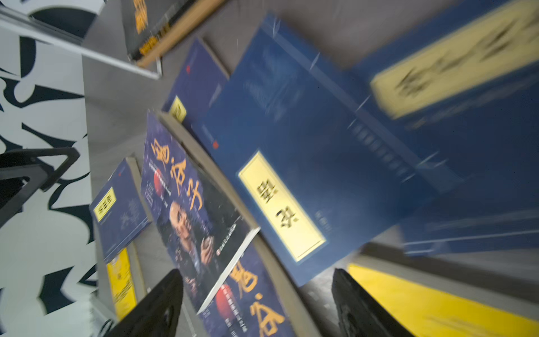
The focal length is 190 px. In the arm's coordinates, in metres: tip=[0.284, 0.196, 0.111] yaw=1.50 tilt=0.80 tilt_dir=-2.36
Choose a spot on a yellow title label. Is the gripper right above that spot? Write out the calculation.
Yellow title label: pixel (302, 238)
Going straight down, the gripper lands at: (311, 239)
Error right in the picture ≈ -0.008 m
Error up in the picture ≈ -0.001 m
Picture right, in the arm's axes = (cos(yaw), sin(yaw)) = (cos(1.50), sin(1.50)) = (0.071, 0.997)
Picture up, in the arm's axes = (-sin(yaw), cos(yaw)) = (-0.997, 0.071)
Move = error right × picture right + error up × picture up = -0.008 × (0.071, 0.997) + (-0.001) × (-0.997, 0.071) = (0.000, -0.008) m
Target = tip + move = (0.284, 0.196) + (0.000, -0.008) = (0.284, 0.188) m
Distance to move = √(0.000² + (-0.008)²) = 0.008 m
Lined up (within 0.02 m)? 0.008 < 0.02, so yes
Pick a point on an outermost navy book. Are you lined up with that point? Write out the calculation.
Outermost navy book: pixel (205, 230)
Going straight down, the gripper lands at: (311, 239)
Error right in the picture ≈ -0.124 m
Error up in the picture ≈ -0.012 m (measured in the arm's xy plane; from this camera angle, the point appears above the landing spot)
Picture right, in the arm's axes = (cos(yaw), sin(yaw)) = (cos(1.50), sin(1.50)) = (0.071, 0.997)
Picture up, in the arm's axes = (-sin(yaw), cos(yaw)) = (-0.997, 0.071)
Move = error right × picture right + error up × picture up = -0.124 × (0.071, 0.997) + (-0.012) × (-0.997, 0.071) = (0.003, -0.124) m
Target = tip + move = (0.284, 0.196) + (0.003, -0.124) = (0.287, 0.072) m
Distance to move = √(0.003² + (-0.124)²) = 0.124 m
Lined up (within 0.02 m)? 0.124 ≥ 0.02, so no
